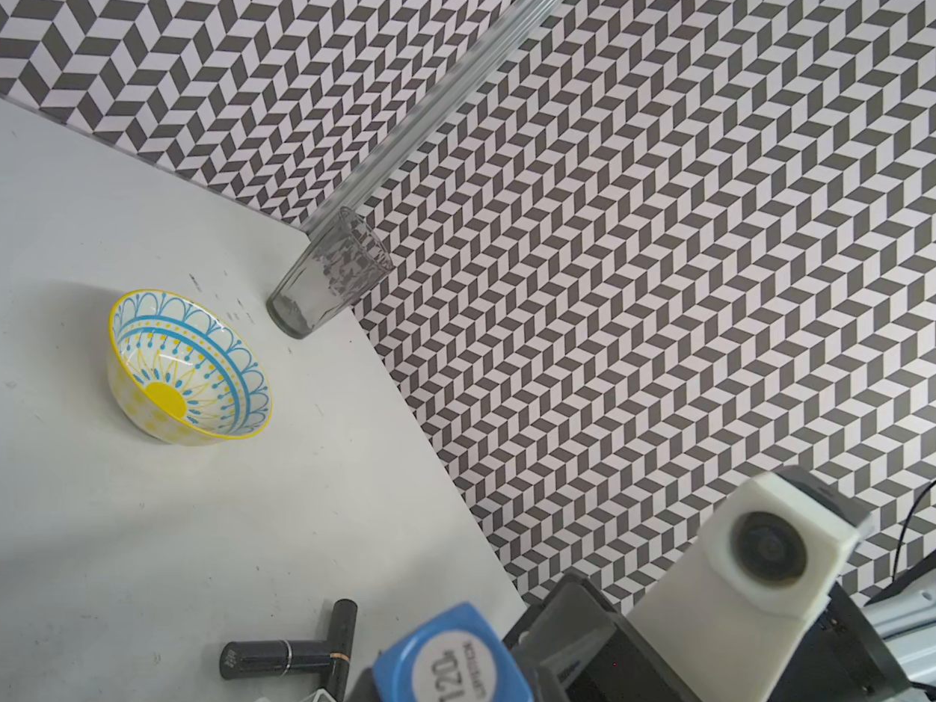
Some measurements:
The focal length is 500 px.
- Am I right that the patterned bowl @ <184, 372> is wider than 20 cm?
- Nope
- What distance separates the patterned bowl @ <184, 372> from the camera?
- Looks like 39.7 cm.
